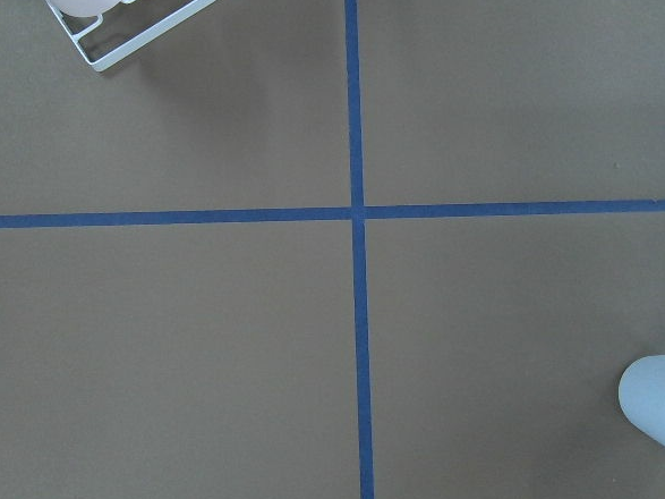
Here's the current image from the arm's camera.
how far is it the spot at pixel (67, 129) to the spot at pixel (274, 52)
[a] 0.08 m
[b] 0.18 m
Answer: b
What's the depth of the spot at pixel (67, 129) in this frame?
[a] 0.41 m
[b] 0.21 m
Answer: a
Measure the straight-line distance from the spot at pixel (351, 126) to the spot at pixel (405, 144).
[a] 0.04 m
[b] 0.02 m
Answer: a
